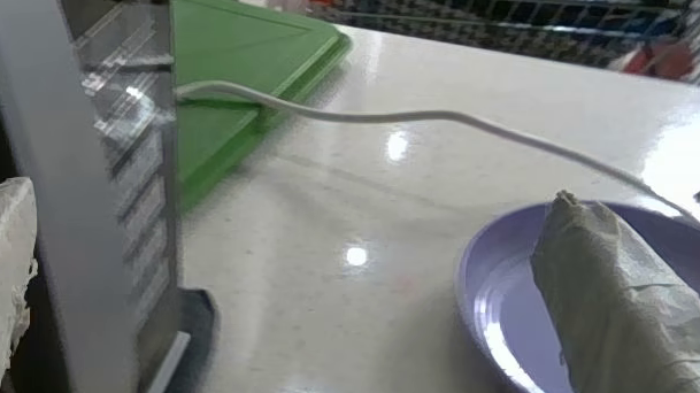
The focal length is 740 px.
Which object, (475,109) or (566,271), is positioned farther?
(475,109)

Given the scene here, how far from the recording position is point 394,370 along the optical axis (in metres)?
0.402

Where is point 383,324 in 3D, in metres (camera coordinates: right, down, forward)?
(0.017, 0.073, 0.428)

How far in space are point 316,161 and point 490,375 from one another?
211 millimetres

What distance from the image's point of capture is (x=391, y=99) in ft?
2.060

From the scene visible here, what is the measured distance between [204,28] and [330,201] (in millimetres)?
227

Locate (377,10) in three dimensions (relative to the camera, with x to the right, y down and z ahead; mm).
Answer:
(33, -268, 1128)

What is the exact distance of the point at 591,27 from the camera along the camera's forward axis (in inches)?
42.64

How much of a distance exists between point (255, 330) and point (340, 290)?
2.41 inches

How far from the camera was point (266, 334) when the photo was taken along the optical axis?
0.409 metres

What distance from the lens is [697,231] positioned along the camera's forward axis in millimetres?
494

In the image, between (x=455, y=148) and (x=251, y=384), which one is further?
(x=455, y=148)

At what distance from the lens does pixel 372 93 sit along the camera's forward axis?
0.632m

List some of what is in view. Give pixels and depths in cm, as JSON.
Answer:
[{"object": "green board", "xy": [237, 66], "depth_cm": 60.0}, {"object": "curved silver handle strip", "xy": [30, 123], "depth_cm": 14.2}]

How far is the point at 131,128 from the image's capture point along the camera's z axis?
220mm

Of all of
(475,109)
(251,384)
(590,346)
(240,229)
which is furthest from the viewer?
(475,109)

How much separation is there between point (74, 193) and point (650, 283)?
11.2 centimetres

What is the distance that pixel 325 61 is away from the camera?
0.637m
